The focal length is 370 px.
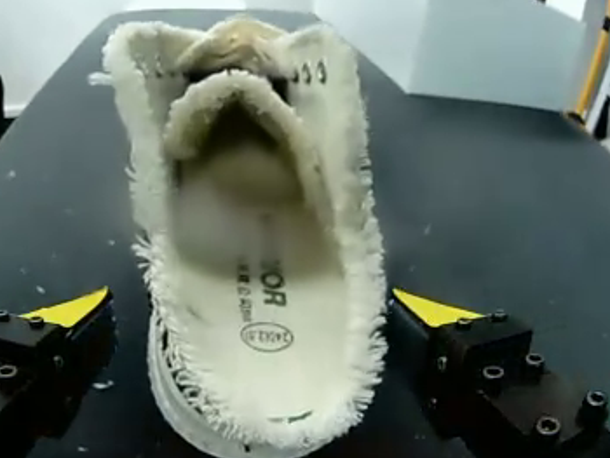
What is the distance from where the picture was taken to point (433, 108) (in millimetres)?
343

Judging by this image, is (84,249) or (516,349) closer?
(516,349)

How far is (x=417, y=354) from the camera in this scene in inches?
3.71

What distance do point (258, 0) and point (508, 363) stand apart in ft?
5.052

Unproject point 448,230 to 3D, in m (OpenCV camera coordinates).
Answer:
(0.087, 0.003, 0.212)

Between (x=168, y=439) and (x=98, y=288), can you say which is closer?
(x=168, y=439)

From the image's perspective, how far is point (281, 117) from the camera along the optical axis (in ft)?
0.430

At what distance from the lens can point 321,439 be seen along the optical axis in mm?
84

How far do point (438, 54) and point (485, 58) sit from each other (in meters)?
0.069

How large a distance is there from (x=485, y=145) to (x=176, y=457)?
1.064 feet

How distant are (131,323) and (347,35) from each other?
49.5 centimetres

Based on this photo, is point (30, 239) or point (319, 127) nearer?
point (319, 127)

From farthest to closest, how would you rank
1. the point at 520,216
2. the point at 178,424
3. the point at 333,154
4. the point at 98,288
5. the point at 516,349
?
1. the point at 520,216
2. the point at 98,288
3. the point at 333,154
4. the point at 178,424
5. the point at 516,349

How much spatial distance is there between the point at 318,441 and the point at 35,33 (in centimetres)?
173.1

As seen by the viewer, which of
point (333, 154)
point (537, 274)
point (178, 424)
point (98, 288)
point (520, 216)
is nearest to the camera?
point (178, 424)

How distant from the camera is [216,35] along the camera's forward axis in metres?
0.166

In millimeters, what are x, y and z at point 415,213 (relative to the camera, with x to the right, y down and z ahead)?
(68, -8, 219)

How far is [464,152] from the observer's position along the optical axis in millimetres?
287

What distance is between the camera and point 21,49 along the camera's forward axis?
1105 mm

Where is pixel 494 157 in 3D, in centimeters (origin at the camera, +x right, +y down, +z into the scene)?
(16.8, -5.5, 28.9)

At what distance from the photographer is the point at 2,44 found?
1.048m

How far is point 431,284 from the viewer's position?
0.180m

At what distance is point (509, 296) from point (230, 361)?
0.153 metres
